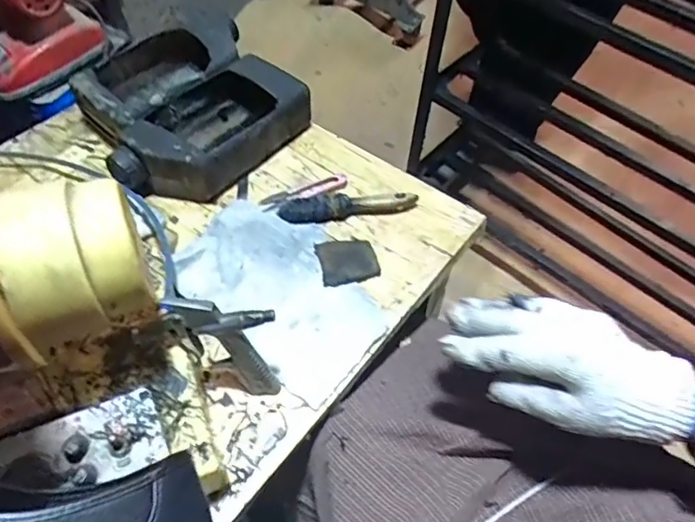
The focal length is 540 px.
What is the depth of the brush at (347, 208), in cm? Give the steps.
Edges: (277, 213), (418, 198)
Physical span across the view ≈ 15.8 cm
Span in the image = √((418 − 277)² + (213 − 198)²) = 142 px
Distance from the camera = focal length × physical span / span in the image = 540 × 15.8 / 142 = 60.1 cm
